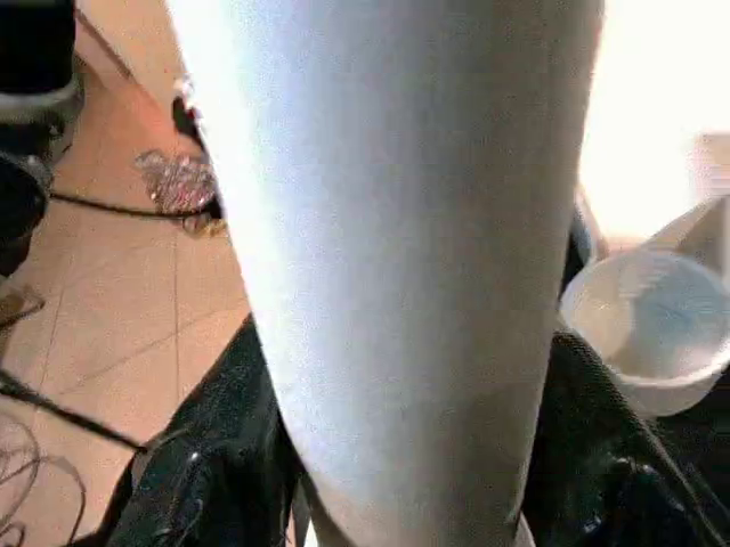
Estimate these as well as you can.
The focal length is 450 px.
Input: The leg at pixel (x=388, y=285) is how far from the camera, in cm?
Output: The depth is 5.0 cm.
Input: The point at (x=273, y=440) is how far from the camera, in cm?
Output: The depth is 6.6 cm.
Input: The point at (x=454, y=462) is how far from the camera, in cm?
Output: The depth is 6.6 cm.
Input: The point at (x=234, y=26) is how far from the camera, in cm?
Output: The depth is 4.0 cm.
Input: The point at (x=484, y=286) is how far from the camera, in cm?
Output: The depth is 5.2 cm.
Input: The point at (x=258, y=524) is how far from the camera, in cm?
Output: The depth is 6.6 cm.
